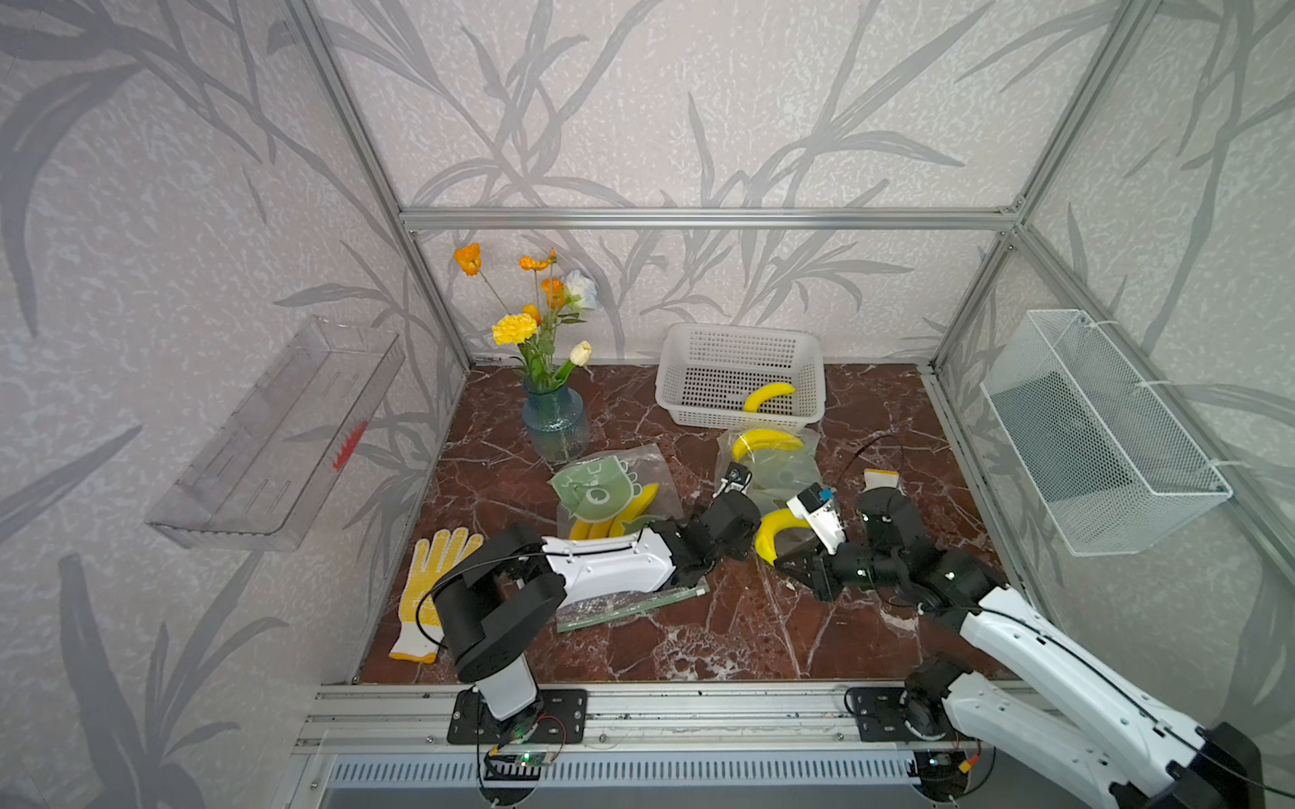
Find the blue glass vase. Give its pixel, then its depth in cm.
(556, 421), 96.6 cm
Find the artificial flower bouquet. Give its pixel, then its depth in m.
(543, 371), 0.955 m
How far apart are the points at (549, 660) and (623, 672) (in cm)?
12.4
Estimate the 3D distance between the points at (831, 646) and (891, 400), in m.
0.589
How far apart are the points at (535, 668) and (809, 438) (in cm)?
64.9
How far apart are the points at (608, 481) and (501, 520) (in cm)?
22.2
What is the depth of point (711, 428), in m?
1.103
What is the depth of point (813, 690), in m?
0.784
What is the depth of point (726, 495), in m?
0.673
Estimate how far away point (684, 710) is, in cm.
76.6
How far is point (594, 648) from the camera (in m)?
0.817
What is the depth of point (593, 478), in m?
0.966
